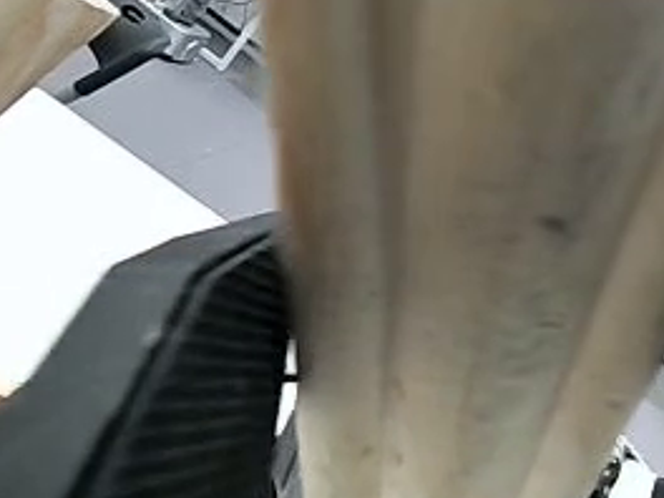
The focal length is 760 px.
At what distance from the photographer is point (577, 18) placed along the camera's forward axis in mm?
55

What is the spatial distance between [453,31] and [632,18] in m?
0.014

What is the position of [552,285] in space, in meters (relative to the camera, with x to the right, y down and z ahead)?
(0.021, 0.004, 0.072)

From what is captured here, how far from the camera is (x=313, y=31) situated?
0.062m

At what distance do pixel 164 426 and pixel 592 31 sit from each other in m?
0.045

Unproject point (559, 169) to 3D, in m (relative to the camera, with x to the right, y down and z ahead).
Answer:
(0.020, -0.007, 0.063)

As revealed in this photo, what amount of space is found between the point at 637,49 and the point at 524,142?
1.2cm

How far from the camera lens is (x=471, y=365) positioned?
0.262 ft

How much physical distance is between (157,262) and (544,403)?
4.4cm

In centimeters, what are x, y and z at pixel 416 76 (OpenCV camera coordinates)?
(0.7, -1.4, 6.1)

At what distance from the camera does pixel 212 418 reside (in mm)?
70

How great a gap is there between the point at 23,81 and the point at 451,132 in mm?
117

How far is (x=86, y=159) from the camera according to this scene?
730 millimetres

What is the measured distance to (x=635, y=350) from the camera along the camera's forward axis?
79mm

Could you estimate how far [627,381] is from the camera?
83 millimetres

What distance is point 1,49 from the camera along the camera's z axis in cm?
15.2

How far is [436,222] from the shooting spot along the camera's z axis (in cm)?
7.0
